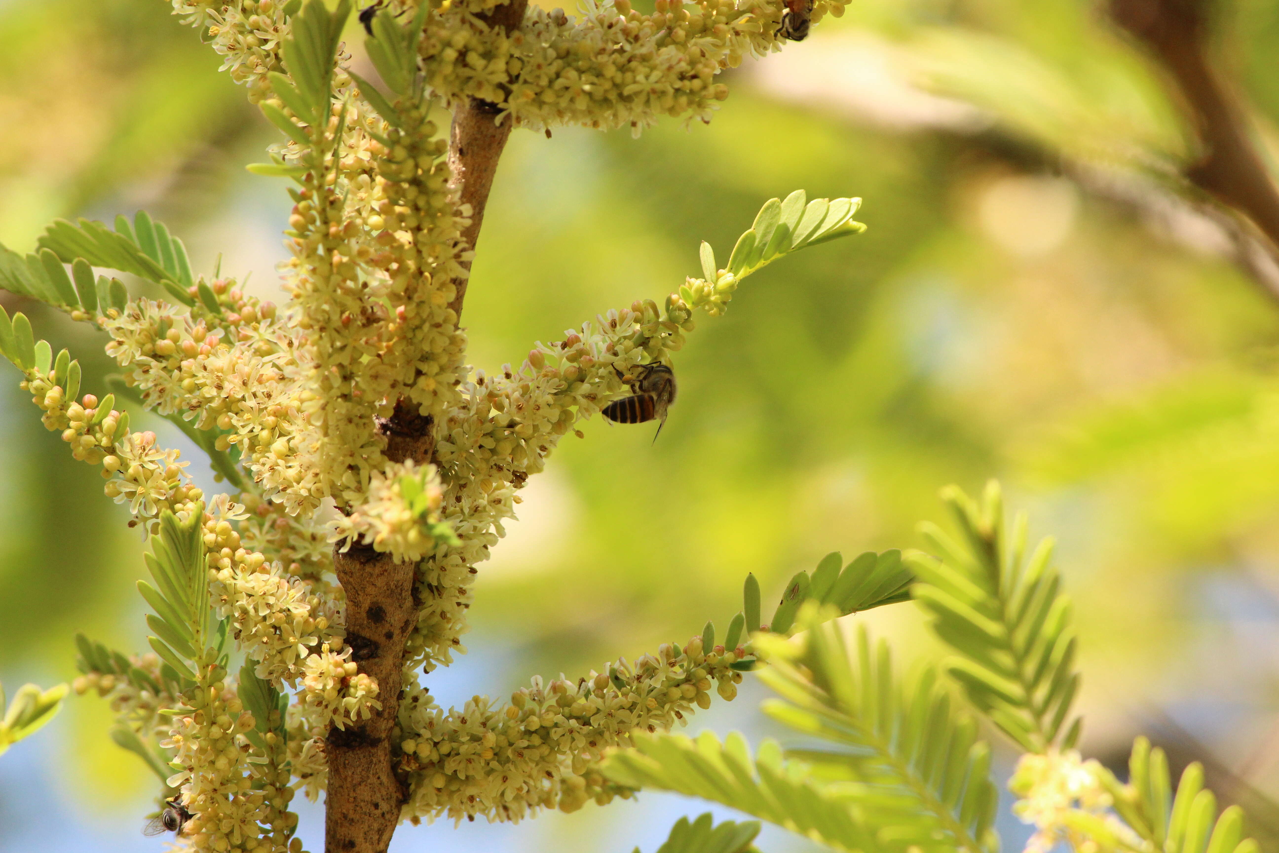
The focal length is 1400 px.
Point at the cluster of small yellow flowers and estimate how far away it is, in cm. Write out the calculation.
Position in the image: (376, 287)
Edges: (357, 501), (403, 106)
Apparent size = √((403 - 357)² + (501 - 106)²) = 398 px
Real size ≈ 5.0 cm
Depth = focal length · real size / apparent size = 1400 · 5.0 / 398 = 17.6 cm
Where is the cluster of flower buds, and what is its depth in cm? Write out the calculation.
Position in the image: (550, 734)
Edges: (409, 783), (744, 655)
Apparent size = √((744 - 409)² + (783 - 655)²) = 359 px
Real size ≈ 5.1 cm
Depth = focal length · real size / apparent size = 1400 · 5.1 / 359 = 19.9 cm
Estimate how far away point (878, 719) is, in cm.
15.8
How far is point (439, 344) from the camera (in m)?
0.178
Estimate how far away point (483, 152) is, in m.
0.190
